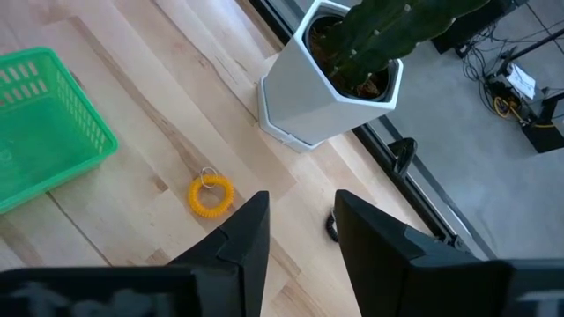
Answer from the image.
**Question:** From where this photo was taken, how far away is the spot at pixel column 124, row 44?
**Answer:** Close to 340 mm.

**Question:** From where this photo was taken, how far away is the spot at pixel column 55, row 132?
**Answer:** Close to 280 mm.

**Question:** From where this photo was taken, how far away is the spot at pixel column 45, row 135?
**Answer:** Close to 276 mm.

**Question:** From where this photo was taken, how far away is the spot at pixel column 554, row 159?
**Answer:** Close to 2682 mm.

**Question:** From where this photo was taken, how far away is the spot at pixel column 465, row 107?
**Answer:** Close to 2312 mm.

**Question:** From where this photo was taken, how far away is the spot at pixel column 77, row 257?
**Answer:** Close to 259 mm.

